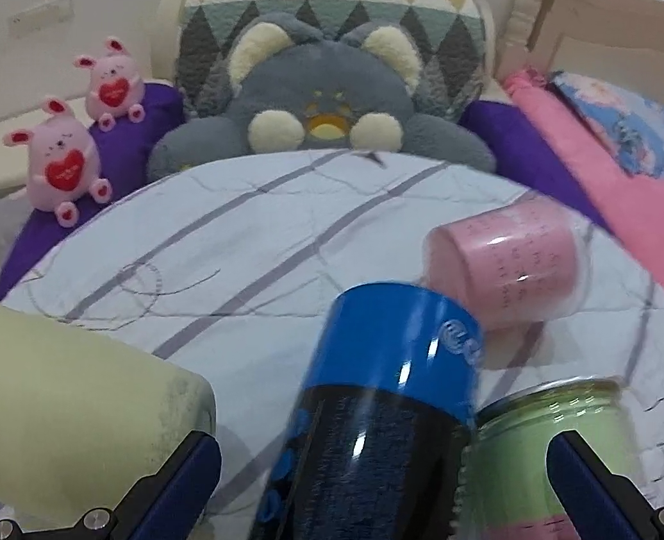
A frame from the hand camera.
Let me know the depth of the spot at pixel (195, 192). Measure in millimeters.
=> 254 mm.
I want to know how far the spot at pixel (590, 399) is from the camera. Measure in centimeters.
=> 10.8 cm.
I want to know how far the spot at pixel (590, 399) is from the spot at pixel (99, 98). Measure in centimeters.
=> 76.1 cm.
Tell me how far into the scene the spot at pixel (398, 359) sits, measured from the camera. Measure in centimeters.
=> 11.8 cm.
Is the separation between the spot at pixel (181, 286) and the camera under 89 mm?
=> Nope.
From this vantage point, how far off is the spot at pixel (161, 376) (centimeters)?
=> 11.3 cm.
